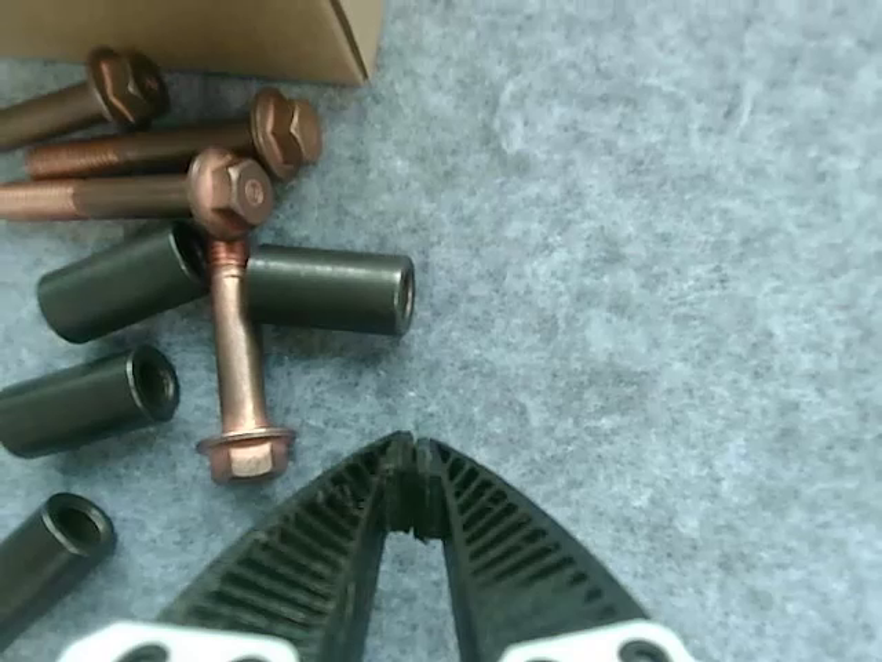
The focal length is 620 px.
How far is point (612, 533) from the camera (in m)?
0.14
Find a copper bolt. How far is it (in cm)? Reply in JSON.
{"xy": [250, 451], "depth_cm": 13.3}
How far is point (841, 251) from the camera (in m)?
0.14
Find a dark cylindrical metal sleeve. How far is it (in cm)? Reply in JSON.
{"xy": [72, 407], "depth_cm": 13.6}
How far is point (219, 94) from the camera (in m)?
0.16
